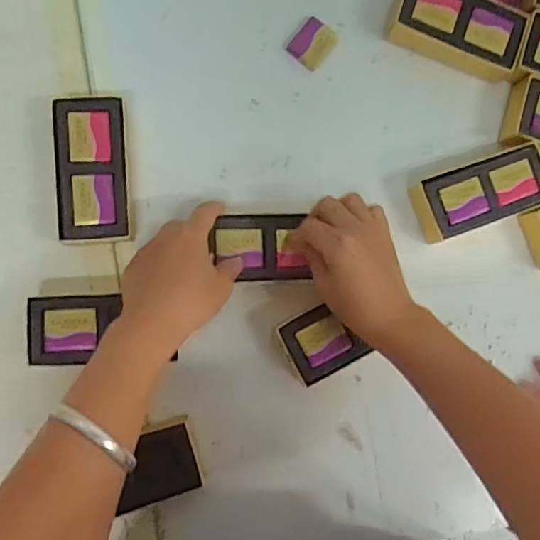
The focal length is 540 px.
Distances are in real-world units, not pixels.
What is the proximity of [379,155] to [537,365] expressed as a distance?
23.9 cm

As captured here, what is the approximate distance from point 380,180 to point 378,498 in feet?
0.912

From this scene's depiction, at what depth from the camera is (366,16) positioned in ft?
1.596

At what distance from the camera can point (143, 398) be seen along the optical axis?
1.020 feet

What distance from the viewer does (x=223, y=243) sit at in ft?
1.418

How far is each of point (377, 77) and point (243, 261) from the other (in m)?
0.214

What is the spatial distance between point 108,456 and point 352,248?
20.8cm

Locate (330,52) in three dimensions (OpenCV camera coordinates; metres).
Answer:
(0.055, -0.196, 0.482)

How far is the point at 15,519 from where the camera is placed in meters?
0.248

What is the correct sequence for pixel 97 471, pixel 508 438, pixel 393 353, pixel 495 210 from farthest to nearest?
pixel 495 210 > pixel 393 353 > pixel 508 438 > pixel 97 471

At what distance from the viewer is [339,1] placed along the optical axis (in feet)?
1.575

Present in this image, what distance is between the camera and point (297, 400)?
464 mm

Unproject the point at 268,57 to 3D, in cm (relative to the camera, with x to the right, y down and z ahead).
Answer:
(-0.1, -18.8, 47.2)

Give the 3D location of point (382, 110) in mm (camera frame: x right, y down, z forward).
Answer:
(103, -145, 488)

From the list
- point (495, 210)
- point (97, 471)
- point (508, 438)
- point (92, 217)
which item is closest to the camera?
point (97, 471)

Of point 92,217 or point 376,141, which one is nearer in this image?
point 92,217

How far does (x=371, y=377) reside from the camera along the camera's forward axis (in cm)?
47.1

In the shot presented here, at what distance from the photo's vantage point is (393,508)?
0.462 m

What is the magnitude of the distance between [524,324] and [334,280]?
8.40 inches

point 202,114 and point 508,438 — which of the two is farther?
point 202,114

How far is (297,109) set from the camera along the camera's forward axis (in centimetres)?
47.6

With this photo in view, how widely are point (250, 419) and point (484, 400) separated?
0.200 meters

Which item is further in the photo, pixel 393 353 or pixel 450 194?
pixel 450 194
